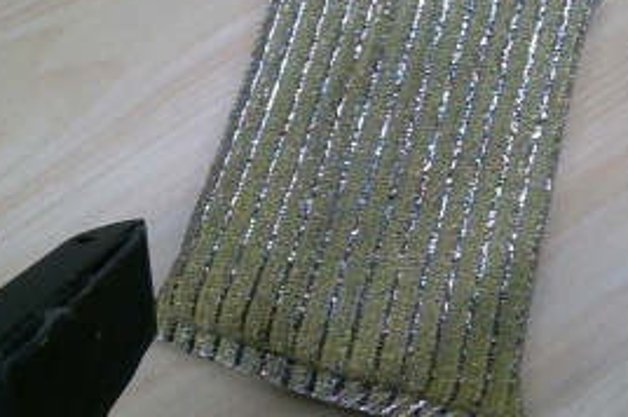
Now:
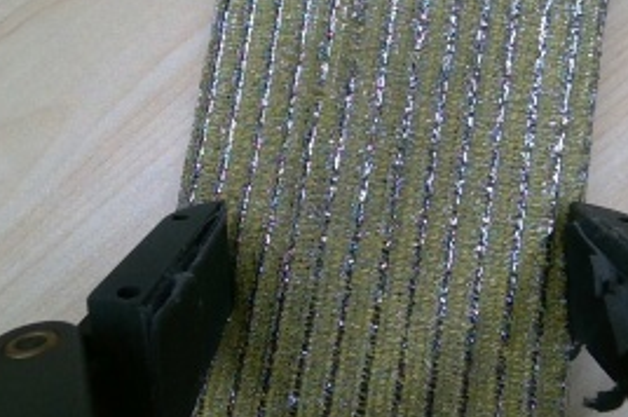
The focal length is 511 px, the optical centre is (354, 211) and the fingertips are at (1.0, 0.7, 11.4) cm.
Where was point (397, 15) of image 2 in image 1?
[421, 16]
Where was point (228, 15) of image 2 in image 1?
[283, 0]
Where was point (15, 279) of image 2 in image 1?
[60, 201]
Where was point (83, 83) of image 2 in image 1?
[140, 44]
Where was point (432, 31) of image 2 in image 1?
[447, 32]
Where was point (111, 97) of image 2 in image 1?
[164, 58]
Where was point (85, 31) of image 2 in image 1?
[147, 2]
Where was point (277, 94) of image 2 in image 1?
[316, 67]
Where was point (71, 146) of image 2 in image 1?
[124, 95]
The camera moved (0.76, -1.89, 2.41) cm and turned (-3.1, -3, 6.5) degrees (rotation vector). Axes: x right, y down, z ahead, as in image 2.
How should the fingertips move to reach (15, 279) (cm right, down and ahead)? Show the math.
In image 1: (60, 201)
Lens distortion: small
Without the rotation = (60, 201) rotated by (3.1, 3, -6.5) degrees = (94, 205)
Parallax in x = 94 − 15 = 79 px
Pixels from centre = 94 − 354 = -260 px
Depth = (focal length × move right − pixels from centre × move ahead) / parallax = (511 × 0.76 − (-260) × 2.41) / 79 = (388.36 − (-626.6)) / 79 = 1014.96 / 79 = 12.8 cm
Right of the camera ≈ -8.6 cm
Down from the camera ≈ 1.8 cm
From the fingertips = (right, down, depth) − fingertips = (-8.6, 1.8, 12.8) − (1.0, 0.7, 11.4) = (-9.6, 1.1, 1.4) cm
Between the fingers? no
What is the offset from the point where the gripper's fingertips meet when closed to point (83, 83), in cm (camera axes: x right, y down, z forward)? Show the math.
In image 1: (140, 44)
Lens distortion: small
Without the rotation = (140, 44) rotated by (3.1, 3, -6.5) degrees = (148, 41)
Parallax in x = 148 − 83 = 65 px
Pixels from centre = 148 − 354 = -206 px
Depth = (focal length × move right − pixels from centre × move ahead) / parallax = (511 × 0.76 − (-206) × 2.41) / 65 = (388.36 − (-496.46)) / 65 = 884.82 / 65 = 13.6 cm
Right of the camera = (x − centre x) × depth / focal length = (83 − 354) × 13.6 / 511 = -7.2 cm
Down from the camera = (y − centre y) × depth / focal length = (83 − 211) × 13.6 / 511 = -3.4 cm
From the fingertips = (right, down, depth) − fingertips = (-7.2, -3.4, 13.6) − (1.0, 0.7, 11.4) = (-8.2, -4.1, 2.2) cm
Between the fingers? no
